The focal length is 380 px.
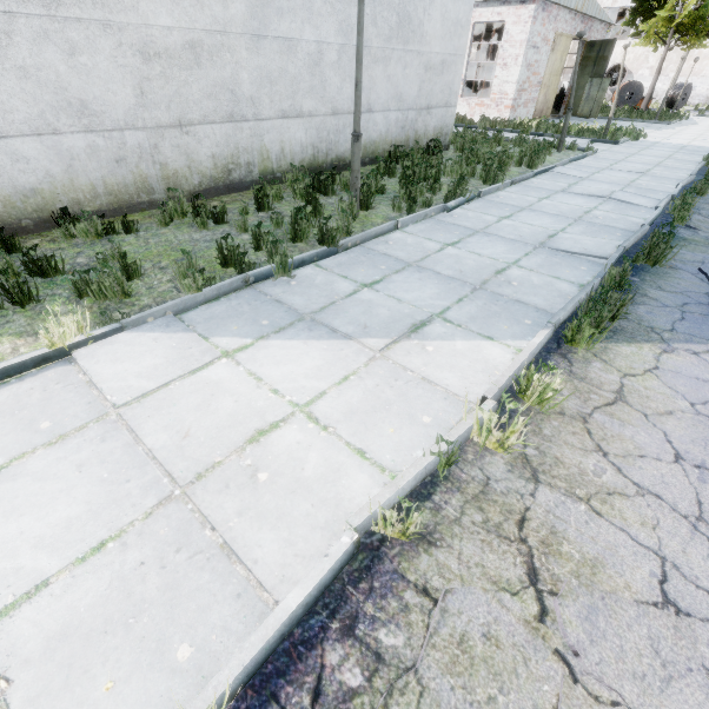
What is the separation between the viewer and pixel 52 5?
4.95 m

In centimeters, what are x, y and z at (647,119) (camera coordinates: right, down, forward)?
(1971, -1584, 2600)

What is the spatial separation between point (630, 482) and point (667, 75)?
55.4 meters

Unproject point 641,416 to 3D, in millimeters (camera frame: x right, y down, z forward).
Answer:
(2269, 492, 3030)

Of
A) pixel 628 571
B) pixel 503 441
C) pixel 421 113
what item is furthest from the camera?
pixel 421 113

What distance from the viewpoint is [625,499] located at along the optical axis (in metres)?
2.42

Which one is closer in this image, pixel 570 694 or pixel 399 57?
pixel 570 694

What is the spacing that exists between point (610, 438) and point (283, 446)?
7.90 feet

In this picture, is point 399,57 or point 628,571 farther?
point 399,57

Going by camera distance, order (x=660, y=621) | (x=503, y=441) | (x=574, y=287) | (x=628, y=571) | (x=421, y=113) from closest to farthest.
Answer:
1. (x=660, y=621)
2. (x=628, y=571)
3. (x=503, y=441)
4. (x=574, y=287)
5. (x=421, y=113)

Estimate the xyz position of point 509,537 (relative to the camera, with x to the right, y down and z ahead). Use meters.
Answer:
(0.89, 1.06, 2.18)

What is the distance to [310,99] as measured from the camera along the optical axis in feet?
27.6

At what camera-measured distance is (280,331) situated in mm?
3816

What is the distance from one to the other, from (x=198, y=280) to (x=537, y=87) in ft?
83.0

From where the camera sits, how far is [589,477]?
2.54m

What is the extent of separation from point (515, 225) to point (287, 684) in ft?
23.4

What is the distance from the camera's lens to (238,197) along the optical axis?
775cm

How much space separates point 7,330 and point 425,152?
971 centimetres

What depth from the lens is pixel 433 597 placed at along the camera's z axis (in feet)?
6.28

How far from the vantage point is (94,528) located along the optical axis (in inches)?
83.5

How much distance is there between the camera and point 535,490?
2443 mm

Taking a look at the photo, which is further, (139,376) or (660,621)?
(139,376)

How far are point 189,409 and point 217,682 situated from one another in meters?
1.82
